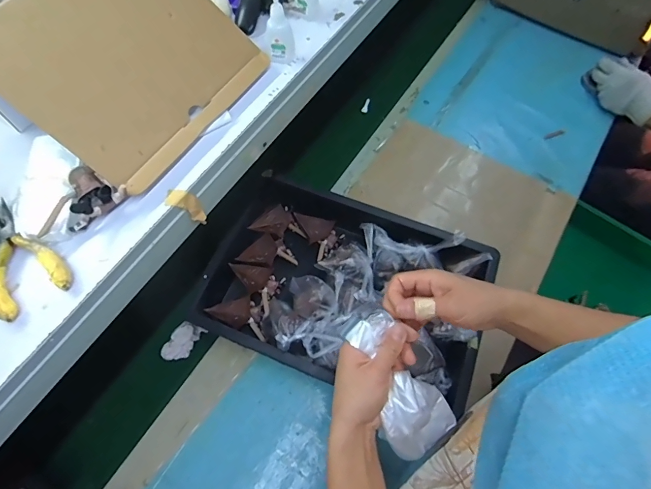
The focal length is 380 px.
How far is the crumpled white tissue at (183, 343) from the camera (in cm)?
67.7
